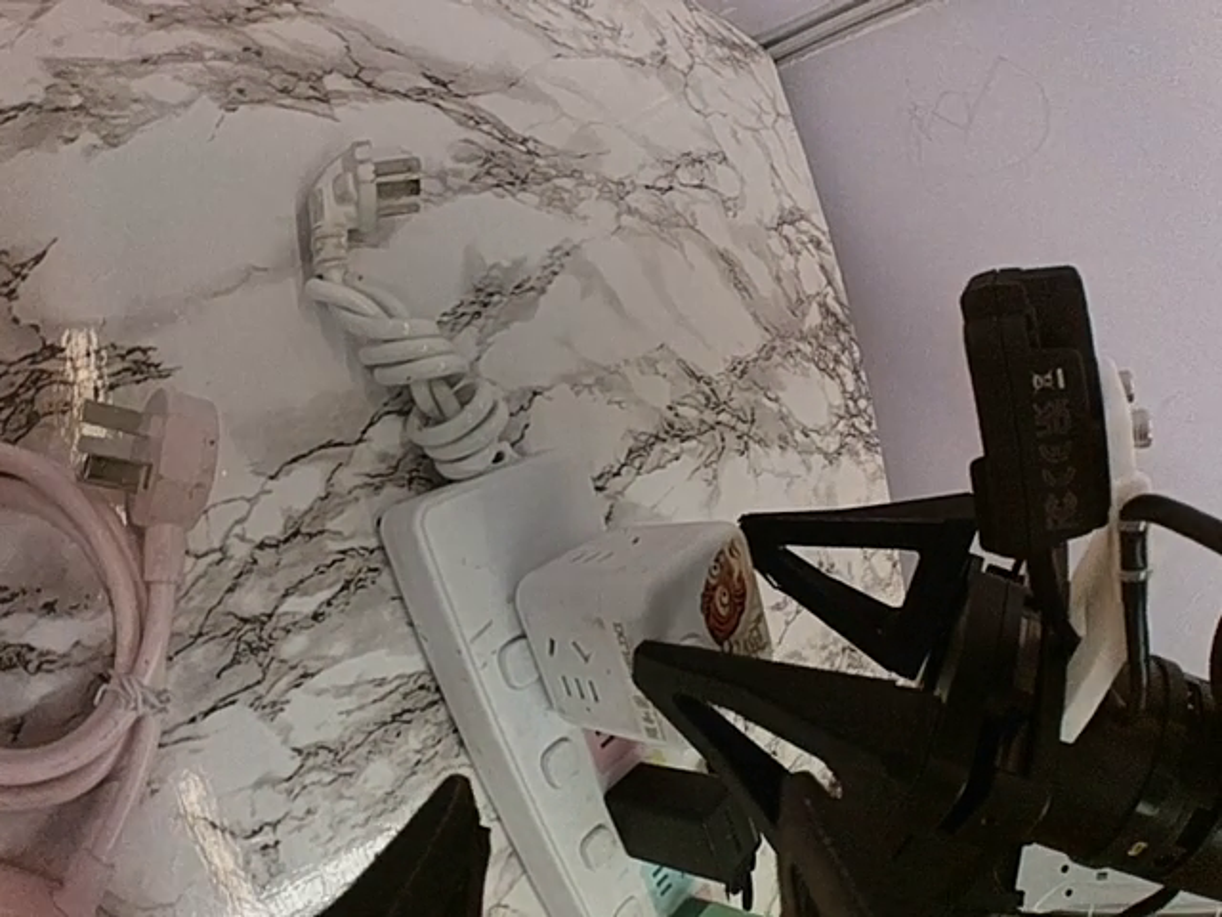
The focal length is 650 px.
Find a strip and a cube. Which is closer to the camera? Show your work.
Strip: at (459, 554), depth ~ 19.5 cm
Cube: at (648, 593), depth ~ 17.3 cm
Depths: 17.3 < 19.5
Closer: cube
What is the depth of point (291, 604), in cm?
18.0
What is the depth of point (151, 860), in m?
0.128
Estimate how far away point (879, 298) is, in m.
0.584
